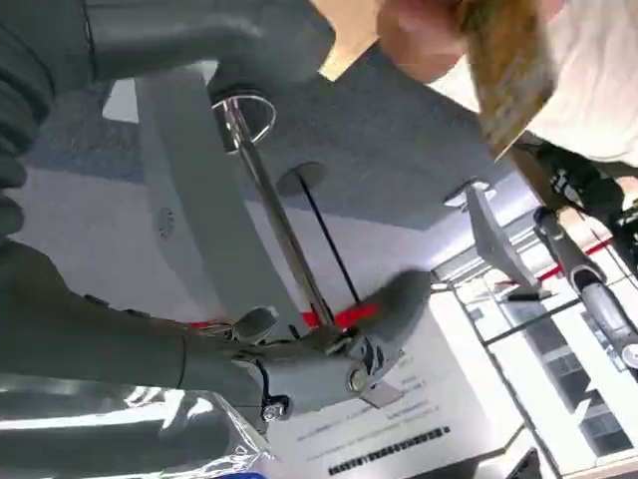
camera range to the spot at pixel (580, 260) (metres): 1.6
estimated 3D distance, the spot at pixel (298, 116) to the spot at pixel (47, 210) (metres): 1.0
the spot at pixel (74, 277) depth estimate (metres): 2.1
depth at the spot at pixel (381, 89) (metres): 1.8
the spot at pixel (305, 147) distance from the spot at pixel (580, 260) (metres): 1.2
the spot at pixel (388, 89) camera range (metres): 1.9
